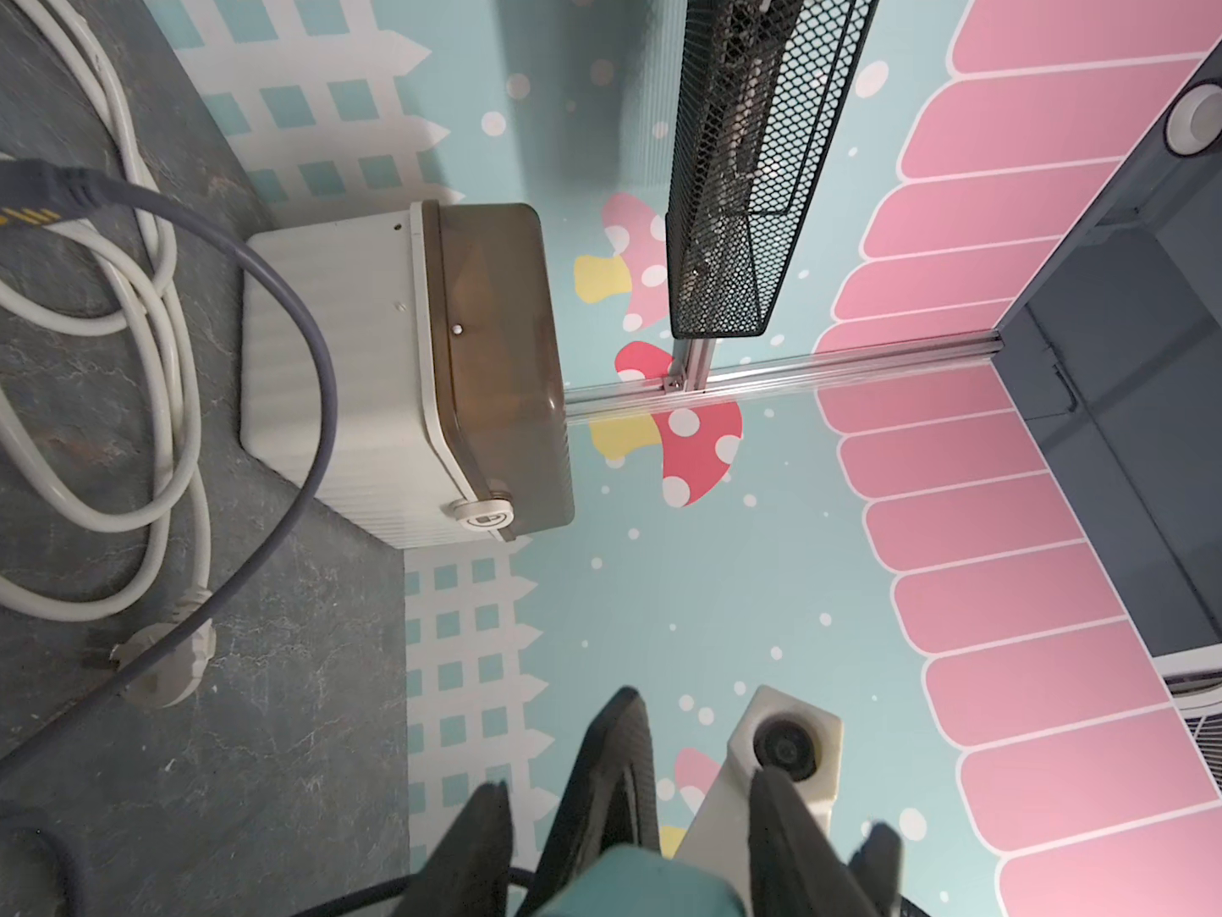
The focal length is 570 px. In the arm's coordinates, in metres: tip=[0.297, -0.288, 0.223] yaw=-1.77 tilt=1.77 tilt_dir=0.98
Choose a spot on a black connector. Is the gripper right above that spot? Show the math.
Black connector: pixel (15, 185)
Spot straight below the gripper: (623, 814)
Error right in the picture ≈ -0.124 m
Error up in the picture ≈ -0.056 m (measured in the arm's xy plane; from this camera angle, the point appears above the landing spot)
Picture right, in the arm's axes = (cos(yaw), sin(yaw)) = (cos(-1.77), sin(-1.77)) = (-0.198, -0.980)
Picture up, in the arm's axes = (-sin(yaw), cos(yaw)) = (0.980, -0.198)
Move = error right × picture right + error up × picture up = -0.124 × (-0.198, -0.980) + (-0.056) × (0.980, -0.198) = (-0.030, 0.133) m
Target = tip + move = (0.297, -0.288) + (-0.030, 0.133) = (0.267, -0.155) m
Distance to move = √((-0.030)² + 0.133²) = 0.136 m
Lined up (within 0.02 m)? 0.136 ≥ 0.02, so no
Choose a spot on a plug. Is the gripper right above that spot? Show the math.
Plug: pixel (173, 679)
Spot straight below the gripper: (623, 814)
Error right in the picture ≈ -0.124 m
Error up in the picture ≈ 0.135 m
Picture right, in the arm's axes = (cos(yaw), sin(yaw)) = (cos(-1.77), sin(-1.77)) = (-0.198, -0.980)
Picture up, in the arm's axes = (-sin(yaw), cos(yaw)) = (0.980, -0.198)
Move = error right × picture right + error up × picture up = -0.124 × (-0.198, -0.980) + 0.135 × (0.980, -0.198) = (0.157, 0.095) m
Target = tip + move = (0.297, -0.288) + (0.157, 0.095) = (0.454, -0.193) m
Distance to move = √(0.157² + 0.095²) = 0.184 m
Lined up (within 0.02 m)? 0.184 ≥ 0.02, so no
